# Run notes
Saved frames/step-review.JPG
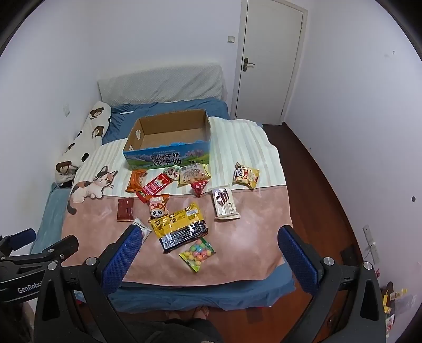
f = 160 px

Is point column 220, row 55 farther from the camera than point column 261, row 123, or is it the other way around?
point column 261, row 123
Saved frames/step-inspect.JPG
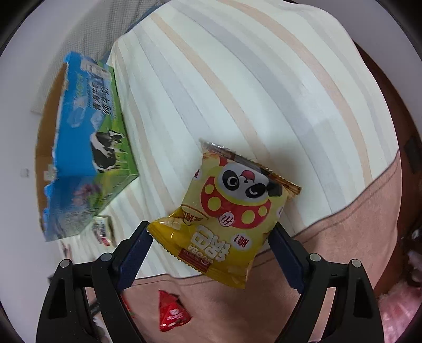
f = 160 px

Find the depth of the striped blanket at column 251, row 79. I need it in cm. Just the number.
11.2
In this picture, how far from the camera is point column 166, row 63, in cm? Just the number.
14.1
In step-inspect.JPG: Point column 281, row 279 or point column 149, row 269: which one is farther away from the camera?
point column 149, row 269
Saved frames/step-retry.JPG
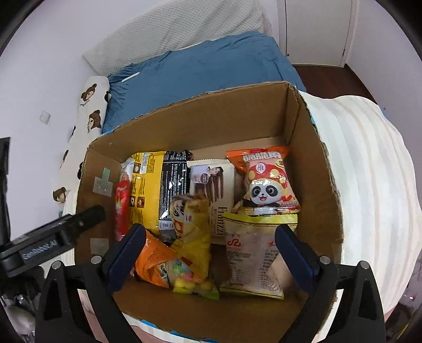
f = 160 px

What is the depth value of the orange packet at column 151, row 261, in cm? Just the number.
19.7
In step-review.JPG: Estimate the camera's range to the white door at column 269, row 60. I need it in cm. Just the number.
147.0
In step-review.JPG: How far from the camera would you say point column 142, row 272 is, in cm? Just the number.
41.6
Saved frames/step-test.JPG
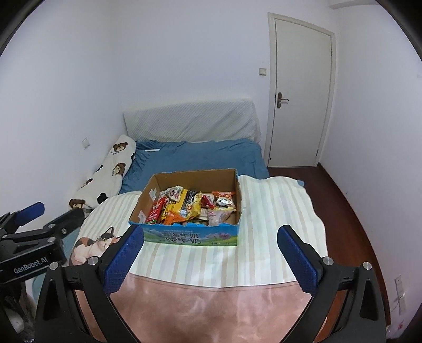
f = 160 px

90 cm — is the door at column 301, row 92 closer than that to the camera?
no
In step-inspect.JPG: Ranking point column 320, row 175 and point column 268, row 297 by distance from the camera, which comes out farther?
point column 268, row 297
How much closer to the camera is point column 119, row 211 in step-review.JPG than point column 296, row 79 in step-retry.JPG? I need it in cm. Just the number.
8.0
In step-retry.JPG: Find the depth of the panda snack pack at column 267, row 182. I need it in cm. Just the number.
17.5
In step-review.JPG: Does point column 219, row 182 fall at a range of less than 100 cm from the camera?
yes
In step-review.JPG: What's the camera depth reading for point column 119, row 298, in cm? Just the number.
51.3
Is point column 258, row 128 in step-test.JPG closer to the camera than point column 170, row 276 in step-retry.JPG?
no
